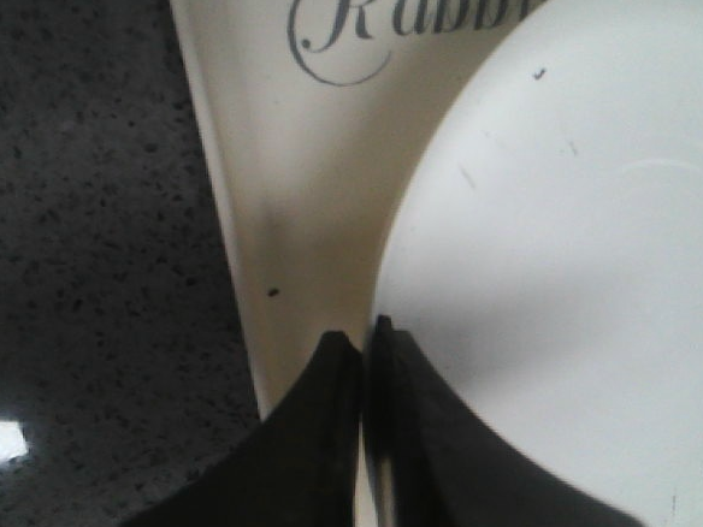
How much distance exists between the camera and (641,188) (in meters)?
0.156

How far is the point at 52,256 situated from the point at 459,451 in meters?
0.104

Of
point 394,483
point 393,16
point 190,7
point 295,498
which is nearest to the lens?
point 295,498

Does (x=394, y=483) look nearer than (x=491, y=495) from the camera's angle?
No

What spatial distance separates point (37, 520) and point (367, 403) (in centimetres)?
8.3

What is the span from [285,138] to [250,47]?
24 mm

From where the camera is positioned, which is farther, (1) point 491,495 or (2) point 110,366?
(2) point 110,366

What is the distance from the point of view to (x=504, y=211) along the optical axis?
144 mm

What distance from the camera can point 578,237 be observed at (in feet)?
0.503

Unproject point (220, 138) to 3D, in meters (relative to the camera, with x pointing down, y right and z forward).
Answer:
(-0.029, -0.031, 0.138)

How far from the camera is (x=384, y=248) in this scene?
141 mm

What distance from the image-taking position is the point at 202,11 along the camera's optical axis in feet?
0.456

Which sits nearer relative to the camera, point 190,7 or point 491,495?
point 491,495

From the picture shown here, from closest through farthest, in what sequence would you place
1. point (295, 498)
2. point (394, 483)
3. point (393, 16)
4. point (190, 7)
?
point (295, 498)
point (394, 483)
point (190, 7)
point (393, 16)

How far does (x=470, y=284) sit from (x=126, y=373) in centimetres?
8.5

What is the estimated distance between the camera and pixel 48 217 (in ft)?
0.443

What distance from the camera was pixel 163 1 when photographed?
0.140 meters

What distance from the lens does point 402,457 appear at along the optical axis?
0.086m

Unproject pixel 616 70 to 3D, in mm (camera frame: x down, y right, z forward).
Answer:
(-48, 66, 146)

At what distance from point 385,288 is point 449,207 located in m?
0.024

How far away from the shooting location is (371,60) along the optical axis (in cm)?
15.3

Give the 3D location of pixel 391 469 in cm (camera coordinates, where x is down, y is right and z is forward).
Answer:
(3.3, 0.6, 9.5)
